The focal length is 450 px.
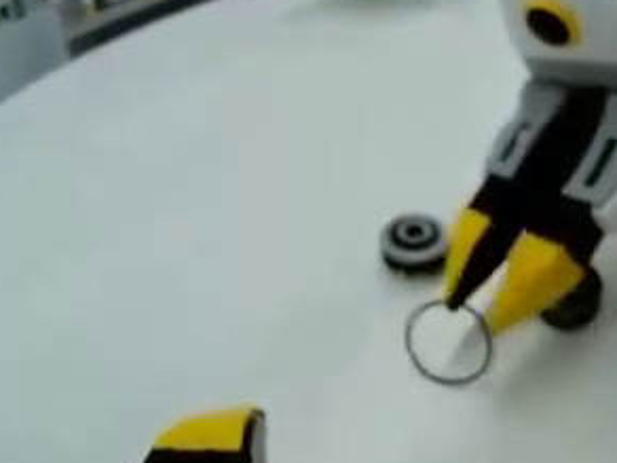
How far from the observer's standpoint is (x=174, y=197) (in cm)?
37.9

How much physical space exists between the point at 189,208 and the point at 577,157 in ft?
0.950

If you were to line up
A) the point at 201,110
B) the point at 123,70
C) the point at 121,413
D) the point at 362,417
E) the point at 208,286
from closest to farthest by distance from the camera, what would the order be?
the point at 362,417, the point at 121,413, the point at 208,286, the point at 201,110, the point at 123,70

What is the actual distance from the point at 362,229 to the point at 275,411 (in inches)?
5.51

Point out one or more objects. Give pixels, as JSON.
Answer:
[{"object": "ring", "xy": [446, 345]}]

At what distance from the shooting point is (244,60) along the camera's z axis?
63.4 centimetres

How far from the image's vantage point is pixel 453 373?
8.26 inches

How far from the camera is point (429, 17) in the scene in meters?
0.688

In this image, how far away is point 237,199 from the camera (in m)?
0.359

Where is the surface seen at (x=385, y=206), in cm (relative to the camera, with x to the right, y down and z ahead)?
(5.5, -1.8, 31.8)

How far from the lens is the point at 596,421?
0.167 metres

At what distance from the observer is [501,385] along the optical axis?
198 millimetres

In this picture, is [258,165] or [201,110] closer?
[258,165]

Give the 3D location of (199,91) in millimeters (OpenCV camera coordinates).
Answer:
(-151, -176, 562)

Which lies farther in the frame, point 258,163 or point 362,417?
point 258,163

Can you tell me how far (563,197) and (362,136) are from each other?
251 millimetres

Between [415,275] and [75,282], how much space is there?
0.849ft

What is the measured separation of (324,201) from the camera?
0.335m
